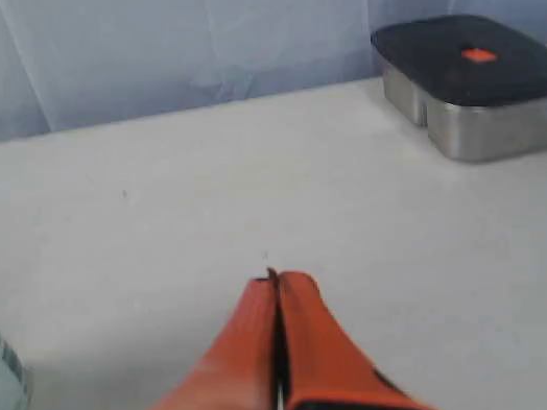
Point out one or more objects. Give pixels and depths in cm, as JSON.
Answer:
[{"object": "dark lid", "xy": [481, 85], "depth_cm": 47.2}]

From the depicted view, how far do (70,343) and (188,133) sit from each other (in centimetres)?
31.4

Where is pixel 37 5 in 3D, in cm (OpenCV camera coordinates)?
(-29.0, -24.5, 62.5)

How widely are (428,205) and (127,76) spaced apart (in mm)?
444

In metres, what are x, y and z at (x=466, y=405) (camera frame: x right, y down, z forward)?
(0.108, 0.112, 0.297)

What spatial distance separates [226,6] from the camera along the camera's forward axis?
657mm

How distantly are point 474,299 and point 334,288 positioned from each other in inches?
3.77

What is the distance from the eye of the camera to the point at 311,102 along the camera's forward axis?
2.134 feet

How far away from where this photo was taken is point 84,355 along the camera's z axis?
35.7cm

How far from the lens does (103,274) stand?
0.422m

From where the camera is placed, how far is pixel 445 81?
1.605 feet

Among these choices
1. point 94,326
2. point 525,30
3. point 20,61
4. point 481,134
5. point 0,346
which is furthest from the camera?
point 525,30

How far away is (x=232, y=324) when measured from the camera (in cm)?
9.5

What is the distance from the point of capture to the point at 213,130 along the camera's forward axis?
61.7 cm

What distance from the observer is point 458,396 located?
0.302 m

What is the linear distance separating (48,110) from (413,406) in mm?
725

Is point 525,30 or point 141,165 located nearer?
point 141,165

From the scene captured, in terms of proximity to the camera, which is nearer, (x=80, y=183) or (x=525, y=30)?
(x=80, y=183)
